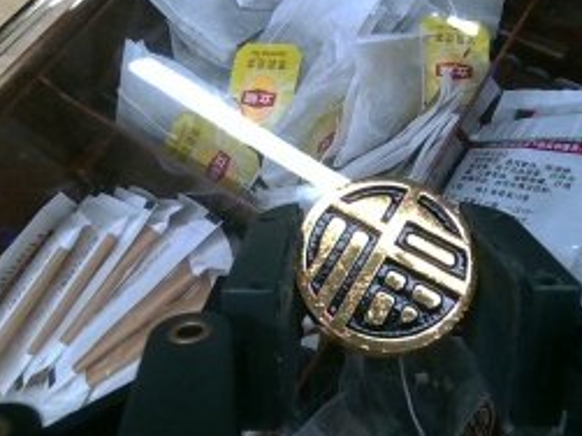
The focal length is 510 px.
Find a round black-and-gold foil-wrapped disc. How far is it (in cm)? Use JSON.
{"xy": [383, 260], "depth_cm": 8.7}
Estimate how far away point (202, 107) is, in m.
0.17
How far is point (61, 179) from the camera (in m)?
0.18
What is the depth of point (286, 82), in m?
0.17
